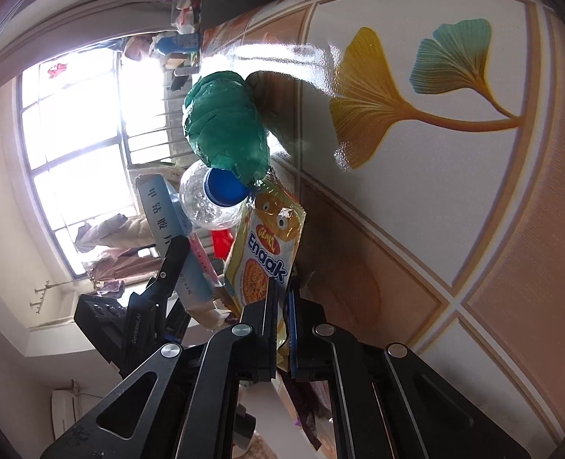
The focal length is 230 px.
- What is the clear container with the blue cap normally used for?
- It is normally used for holding water or another drink.
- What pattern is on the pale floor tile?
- Yellow and teal fan-shaped leaves
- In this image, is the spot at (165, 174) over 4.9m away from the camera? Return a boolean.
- false
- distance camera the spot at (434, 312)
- 0.077m
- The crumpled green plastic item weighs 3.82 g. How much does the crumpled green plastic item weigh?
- 3.82 g
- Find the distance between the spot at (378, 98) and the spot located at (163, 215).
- 0.195m
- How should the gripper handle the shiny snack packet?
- Grip it gently by an edge so that the packet doesn't tear and its contents aren't crushed.
